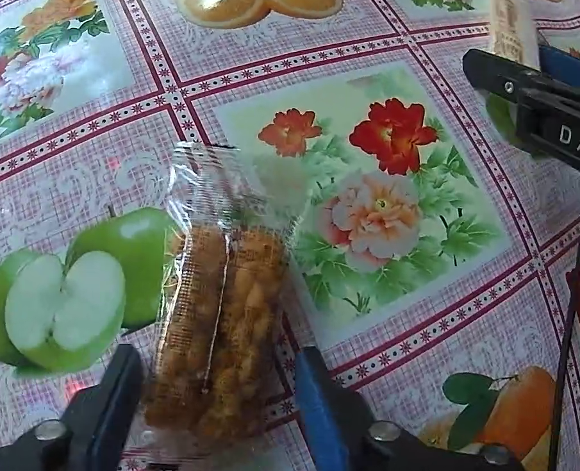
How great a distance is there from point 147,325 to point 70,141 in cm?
7.6

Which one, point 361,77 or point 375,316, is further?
point 361,77

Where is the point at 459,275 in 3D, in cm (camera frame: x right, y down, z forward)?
(6.5, 1.4, 13.9)

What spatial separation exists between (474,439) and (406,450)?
74mm

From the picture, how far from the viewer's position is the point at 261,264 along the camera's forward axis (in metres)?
0.118

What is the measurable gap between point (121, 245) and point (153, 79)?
7.0 centimetres

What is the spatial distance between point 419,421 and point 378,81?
0.441ft

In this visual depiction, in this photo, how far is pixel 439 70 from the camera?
0.169 meters

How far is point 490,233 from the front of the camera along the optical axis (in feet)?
0.483

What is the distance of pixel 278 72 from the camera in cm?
15.2

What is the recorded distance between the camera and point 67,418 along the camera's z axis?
72 millimetres

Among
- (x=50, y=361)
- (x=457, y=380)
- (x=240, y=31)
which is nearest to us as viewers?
(x=50, y=361)

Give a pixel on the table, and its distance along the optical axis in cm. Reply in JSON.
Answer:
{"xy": [44, 179], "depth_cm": 12.3}

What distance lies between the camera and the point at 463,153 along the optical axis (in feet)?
0.511

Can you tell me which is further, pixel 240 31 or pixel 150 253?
pixel 240 31

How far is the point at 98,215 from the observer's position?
0.123 meters

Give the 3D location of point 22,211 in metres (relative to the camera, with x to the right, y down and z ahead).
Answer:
(-0.095, -0.010, 0.119)

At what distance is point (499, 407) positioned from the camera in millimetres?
128
